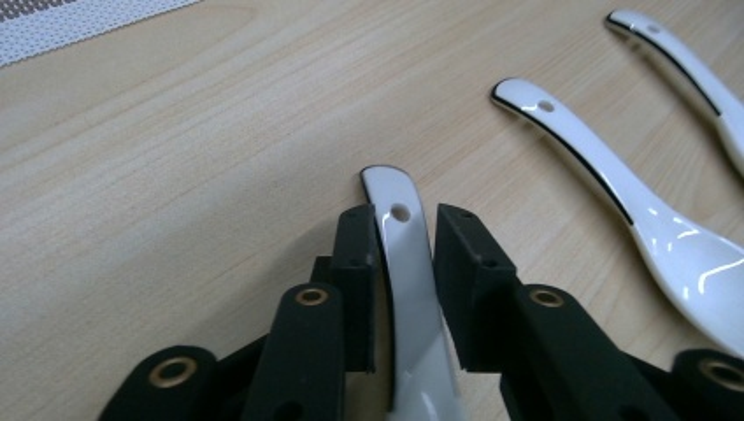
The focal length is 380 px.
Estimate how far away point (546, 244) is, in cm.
13.1
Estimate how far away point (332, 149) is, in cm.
12.3
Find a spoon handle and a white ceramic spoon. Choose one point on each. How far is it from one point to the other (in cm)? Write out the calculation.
Spoon handle: pixel (518, 95), depth ≈ 14.3 cm
White ceramic spoon: pixel (693, 258), depth ≈ 12.8 cm
Gap in the image plane ≈ 8.0 cm
Depth gap = 14.3 - 12.8 = 1.5 cm
Total distance = sqrt(gap in the image plane^2 + depth gap^2) = sqrt(8.0^2 + 1.5^2) = 8.1 cm
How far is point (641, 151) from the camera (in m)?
0.159
